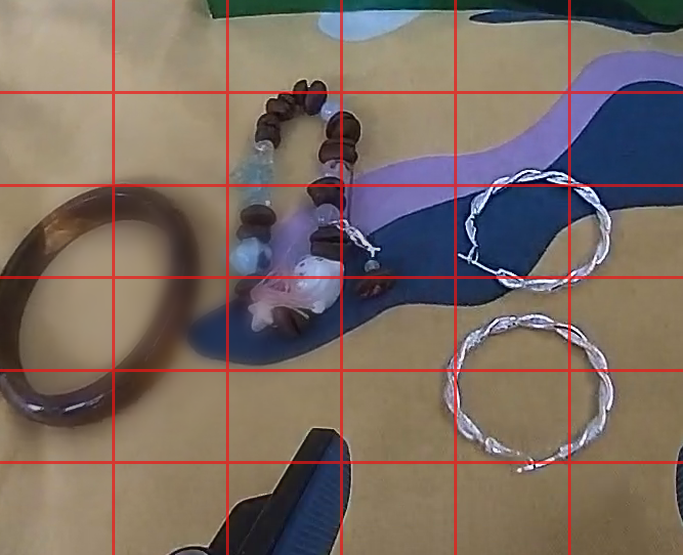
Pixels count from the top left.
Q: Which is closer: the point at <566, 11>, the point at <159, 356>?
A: point at <159, 356>
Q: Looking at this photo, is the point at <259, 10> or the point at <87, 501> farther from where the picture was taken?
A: point at <259, 10>
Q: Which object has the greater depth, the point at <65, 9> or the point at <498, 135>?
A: point at <65, 9>
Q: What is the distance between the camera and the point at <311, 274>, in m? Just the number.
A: 0.16
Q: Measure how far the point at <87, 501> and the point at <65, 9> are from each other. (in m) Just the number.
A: 0.23
